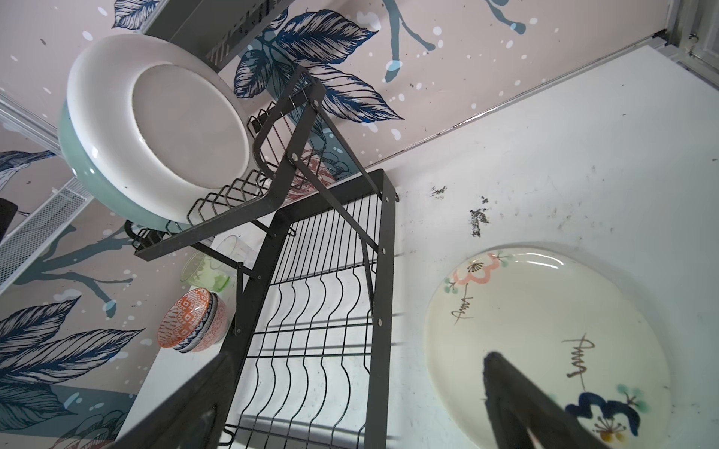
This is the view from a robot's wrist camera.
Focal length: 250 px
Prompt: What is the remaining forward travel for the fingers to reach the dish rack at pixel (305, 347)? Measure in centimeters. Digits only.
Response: 21.2

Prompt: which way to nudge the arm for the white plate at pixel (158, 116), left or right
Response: left

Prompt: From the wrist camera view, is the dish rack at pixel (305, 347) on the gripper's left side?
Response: Yes

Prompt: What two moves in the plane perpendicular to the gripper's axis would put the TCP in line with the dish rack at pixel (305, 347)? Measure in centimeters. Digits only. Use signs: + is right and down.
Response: (-8.0, 25.9)

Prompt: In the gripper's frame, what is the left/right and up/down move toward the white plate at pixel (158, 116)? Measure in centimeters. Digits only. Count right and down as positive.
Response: (-22.1, -5.9)

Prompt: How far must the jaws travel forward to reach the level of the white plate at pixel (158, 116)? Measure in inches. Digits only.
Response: 9.6

